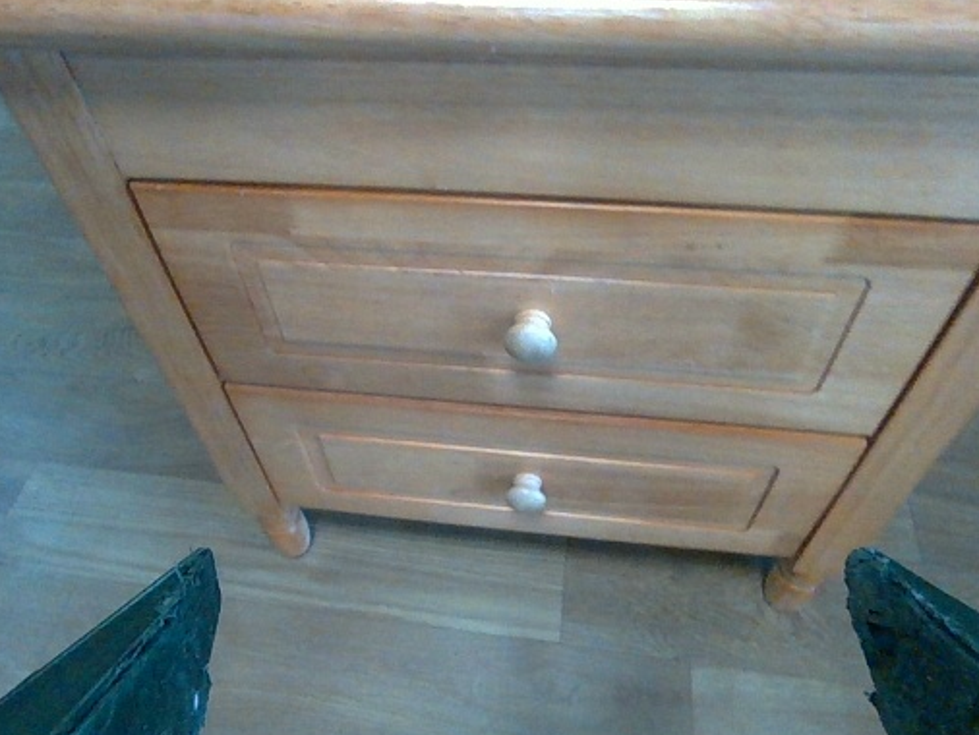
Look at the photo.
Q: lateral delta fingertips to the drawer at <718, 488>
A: right by 6.0 inches
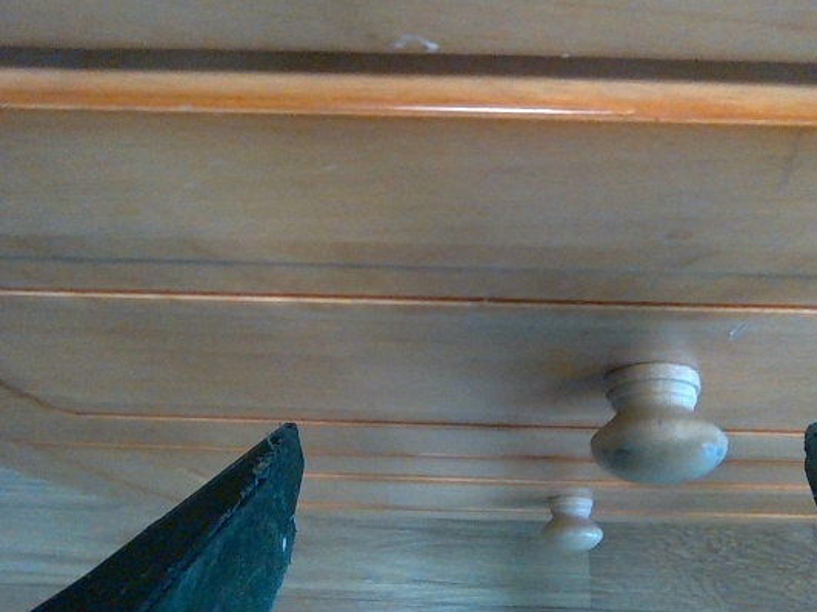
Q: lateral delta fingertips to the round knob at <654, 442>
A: right by 0.8 inches
